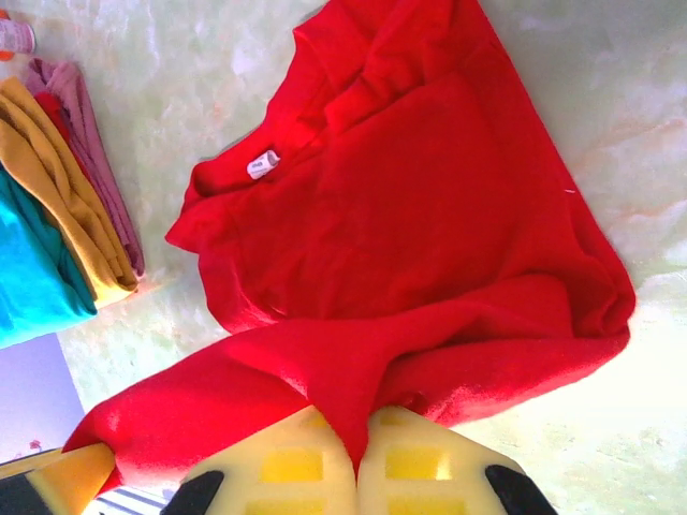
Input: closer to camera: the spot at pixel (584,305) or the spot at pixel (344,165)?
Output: the spot at pixel (584,305)
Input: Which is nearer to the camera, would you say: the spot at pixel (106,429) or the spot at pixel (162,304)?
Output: the spot at pixel (106,429)
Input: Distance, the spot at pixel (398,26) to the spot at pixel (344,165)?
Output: 76 millimeters
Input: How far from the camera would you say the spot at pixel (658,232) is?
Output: 178 millimeters
